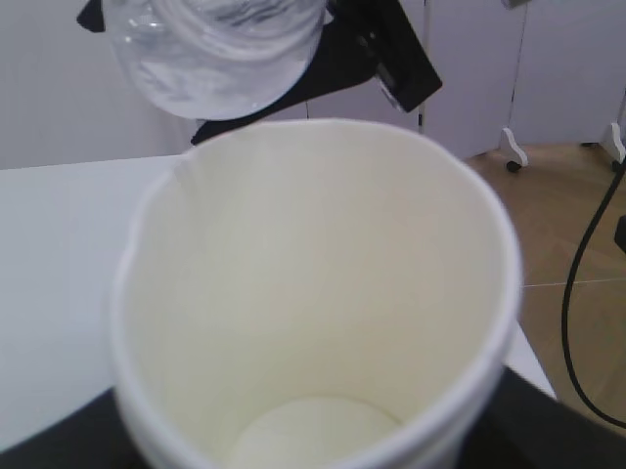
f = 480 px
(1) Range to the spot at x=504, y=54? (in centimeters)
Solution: It's about 179 cm away.
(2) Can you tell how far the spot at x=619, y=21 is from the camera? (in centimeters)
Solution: About 178 cm.
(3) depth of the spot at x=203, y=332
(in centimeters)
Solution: It's 11 cm away.
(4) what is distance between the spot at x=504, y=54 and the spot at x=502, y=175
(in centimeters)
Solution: Roughly 47 cm.
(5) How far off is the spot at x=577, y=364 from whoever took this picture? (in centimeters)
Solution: I'd estimate 118 cm.
